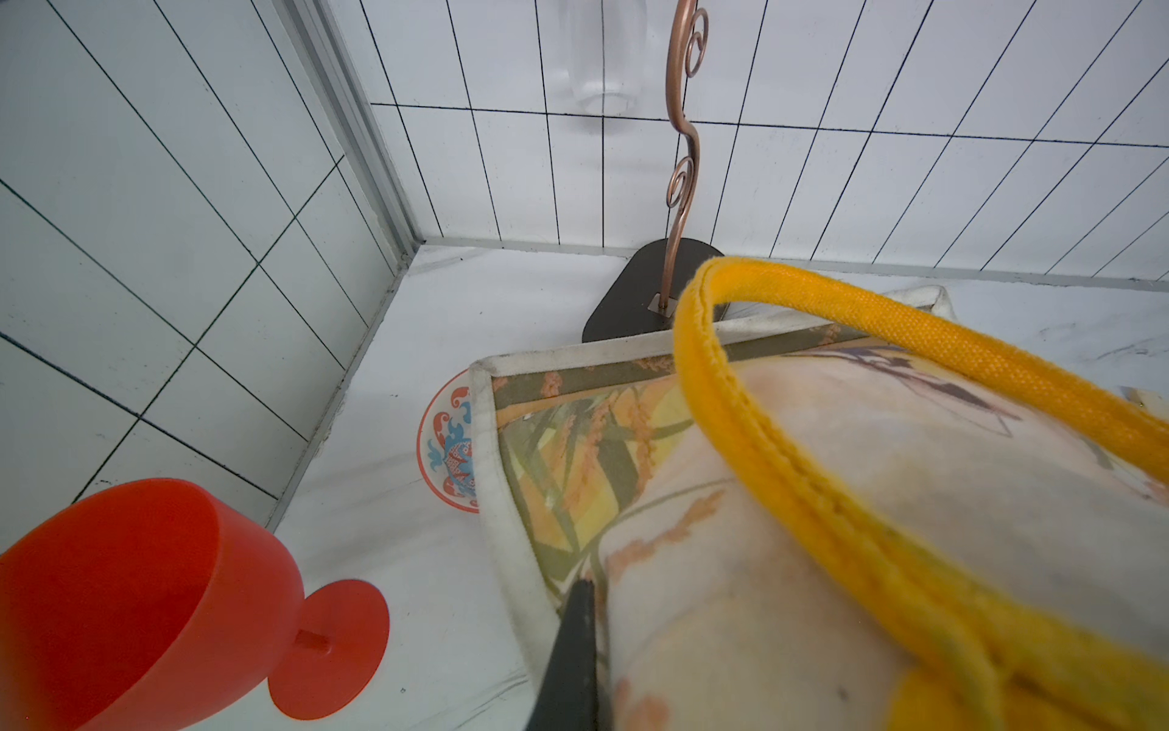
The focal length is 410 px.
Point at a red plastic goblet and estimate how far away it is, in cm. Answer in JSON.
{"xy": [126, 600], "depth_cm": 18.1}
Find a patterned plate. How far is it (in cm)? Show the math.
Location: (449, 455)
Opposite edges: (441, 389), (448, 504)
Span in pixels = sqrt((448 - 441)^2 + (504 - 389)^2) = 115 px
True span ≈ 8.4 cm
Depth = focal length * true span / span in pixels = 410 * 8.4 / 115 = 29.9 cm
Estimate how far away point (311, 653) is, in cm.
26.3
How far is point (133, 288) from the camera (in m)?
0.251
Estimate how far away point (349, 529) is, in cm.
30.9
